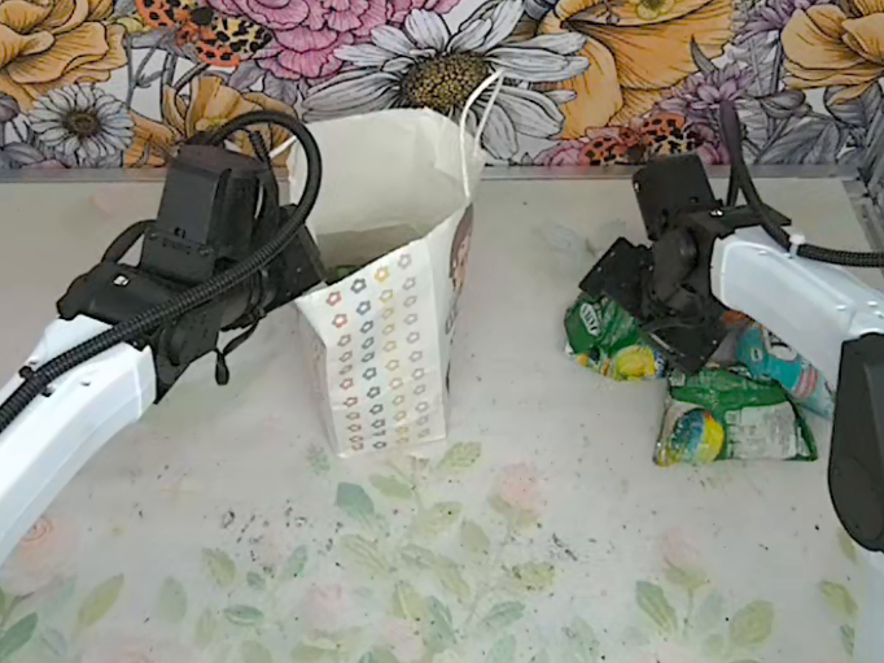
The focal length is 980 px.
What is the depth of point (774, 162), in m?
1.29
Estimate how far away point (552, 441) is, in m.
1.00
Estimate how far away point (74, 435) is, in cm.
52.9
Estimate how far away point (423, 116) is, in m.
0.93
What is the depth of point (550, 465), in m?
0.99
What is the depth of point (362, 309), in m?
0.82
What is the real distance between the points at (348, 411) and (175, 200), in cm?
34.9
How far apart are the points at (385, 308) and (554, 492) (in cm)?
28.5
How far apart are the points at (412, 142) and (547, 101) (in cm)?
30.6
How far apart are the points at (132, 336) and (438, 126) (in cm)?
44.0
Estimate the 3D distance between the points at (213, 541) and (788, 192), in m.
0.83
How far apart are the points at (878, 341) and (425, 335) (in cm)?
39.2
